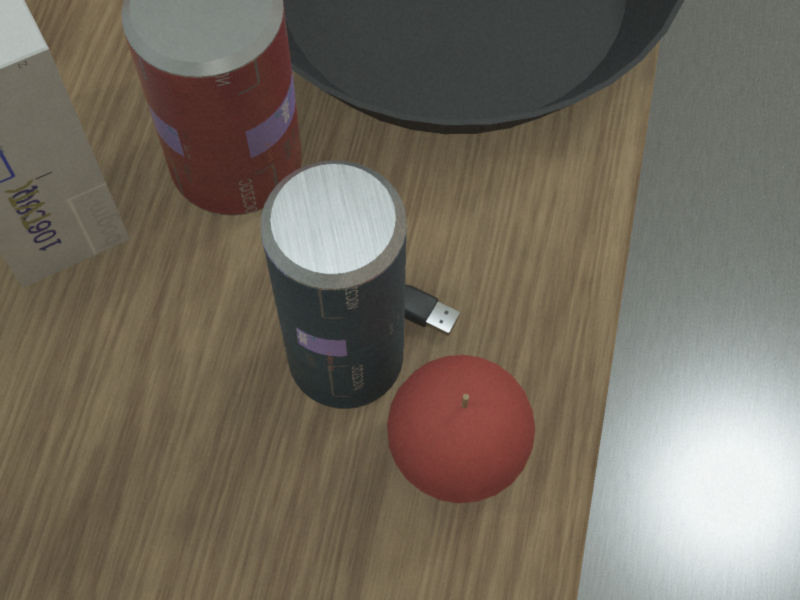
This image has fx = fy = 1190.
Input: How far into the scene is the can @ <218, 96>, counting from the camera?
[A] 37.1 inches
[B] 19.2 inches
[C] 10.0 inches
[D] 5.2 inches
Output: B
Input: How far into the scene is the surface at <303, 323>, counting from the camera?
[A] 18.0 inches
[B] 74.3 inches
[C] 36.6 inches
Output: A
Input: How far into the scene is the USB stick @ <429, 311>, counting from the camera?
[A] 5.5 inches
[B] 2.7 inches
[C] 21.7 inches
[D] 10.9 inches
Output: C
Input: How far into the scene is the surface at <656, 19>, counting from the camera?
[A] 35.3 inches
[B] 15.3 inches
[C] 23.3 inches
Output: C
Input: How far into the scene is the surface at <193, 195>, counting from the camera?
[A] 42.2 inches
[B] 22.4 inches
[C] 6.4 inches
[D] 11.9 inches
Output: B
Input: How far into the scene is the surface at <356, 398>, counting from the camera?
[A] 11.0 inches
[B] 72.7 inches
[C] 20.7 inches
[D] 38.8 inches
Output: C
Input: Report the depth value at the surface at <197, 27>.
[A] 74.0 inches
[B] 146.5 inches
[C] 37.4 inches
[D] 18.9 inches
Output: D
